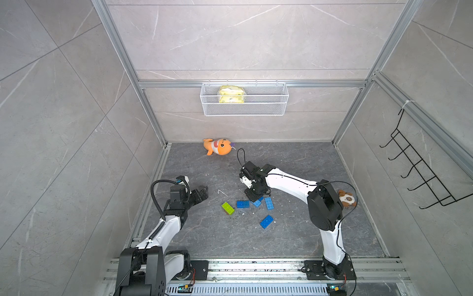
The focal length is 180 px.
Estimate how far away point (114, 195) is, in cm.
79.6
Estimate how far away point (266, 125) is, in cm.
116.7
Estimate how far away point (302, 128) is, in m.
1.189
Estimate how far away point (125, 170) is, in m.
0.876
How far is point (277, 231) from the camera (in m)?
0.857
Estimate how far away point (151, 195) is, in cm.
66.2
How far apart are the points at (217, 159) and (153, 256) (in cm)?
75.1
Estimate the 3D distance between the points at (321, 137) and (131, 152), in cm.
117.3
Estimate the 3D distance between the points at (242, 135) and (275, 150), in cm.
24.5
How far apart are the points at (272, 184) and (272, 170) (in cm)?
5.1
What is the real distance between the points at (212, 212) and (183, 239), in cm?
17.6
